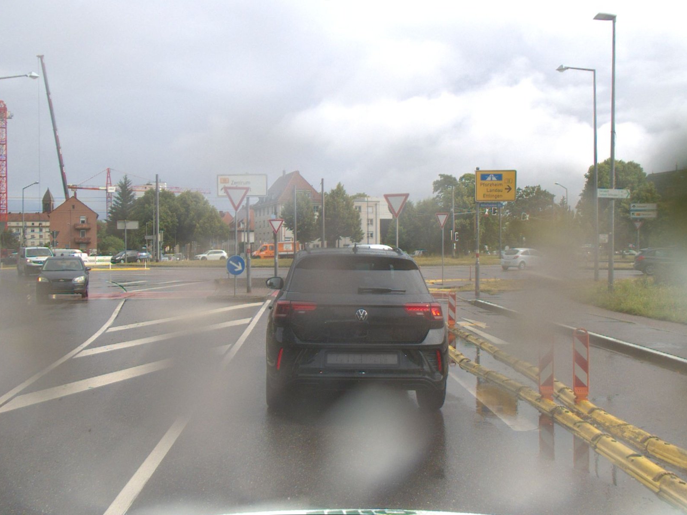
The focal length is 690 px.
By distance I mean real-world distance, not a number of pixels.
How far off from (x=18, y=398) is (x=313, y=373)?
3.60 metres

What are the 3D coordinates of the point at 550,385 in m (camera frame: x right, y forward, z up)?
(2.17, 7.32, -1.28)

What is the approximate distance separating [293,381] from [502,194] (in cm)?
2073

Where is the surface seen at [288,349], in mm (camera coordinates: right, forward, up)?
(-500, 6252, -792)

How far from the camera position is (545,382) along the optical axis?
695cm

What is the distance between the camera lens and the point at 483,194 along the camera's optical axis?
84.3ft

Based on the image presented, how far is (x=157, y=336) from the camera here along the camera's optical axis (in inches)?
502

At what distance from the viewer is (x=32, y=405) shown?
7.05 meters

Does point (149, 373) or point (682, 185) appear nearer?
point (149, 373)

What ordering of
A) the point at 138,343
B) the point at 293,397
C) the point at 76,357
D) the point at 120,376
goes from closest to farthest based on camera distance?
the point at 293,397, the point at 120,376, the point at 76,357, the point at 138,343

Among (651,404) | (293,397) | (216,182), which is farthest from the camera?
(216,182)

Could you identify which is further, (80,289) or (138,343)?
(80,289)

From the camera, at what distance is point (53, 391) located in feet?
25.3

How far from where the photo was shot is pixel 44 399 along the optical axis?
7.31 m

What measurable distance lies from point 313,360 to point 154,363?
4.04 m

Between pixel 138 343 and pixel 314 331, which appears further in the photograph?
pixel 138 343

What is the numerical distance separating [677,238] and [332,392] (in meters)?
22.5

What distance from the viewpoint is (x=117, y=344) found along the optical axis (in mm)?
11653

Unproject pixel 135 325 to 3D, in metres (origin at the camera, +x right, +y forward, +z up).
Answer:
(-4.53, 14.93, -1.40)

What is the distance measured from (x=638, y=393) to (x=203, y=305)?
1424cm

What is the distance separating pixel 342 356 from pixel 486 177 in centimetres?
2055

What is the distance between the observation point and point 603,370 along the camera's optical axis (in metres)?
7.04

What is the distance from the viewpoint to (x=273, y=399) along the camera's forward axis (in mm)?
6143
